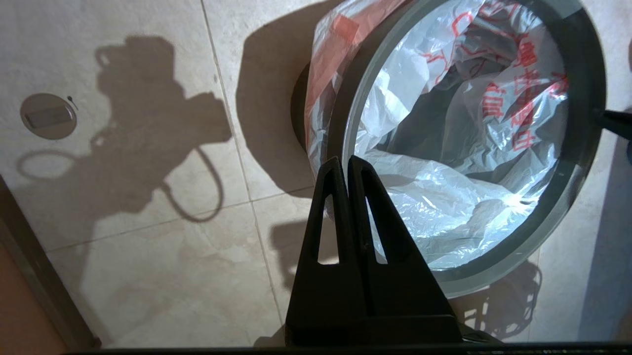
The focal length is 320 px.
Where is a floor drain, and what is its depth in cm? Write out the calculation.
Location: (47, 116)
Opposite edges: (41, 137), (55, 95)
Span in pixels = √((55 - 41)² + (137 - 95)²) = 44 px
Physical span ≈ 5.8 cm
Distance from the camera = focal length · physical span / span in pixels = 320 · 5.8 / 44 = 42.2 cm
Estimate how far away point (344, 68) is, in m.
0.204
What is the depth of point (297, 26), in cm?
45.1
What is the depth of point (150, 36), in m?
0.418
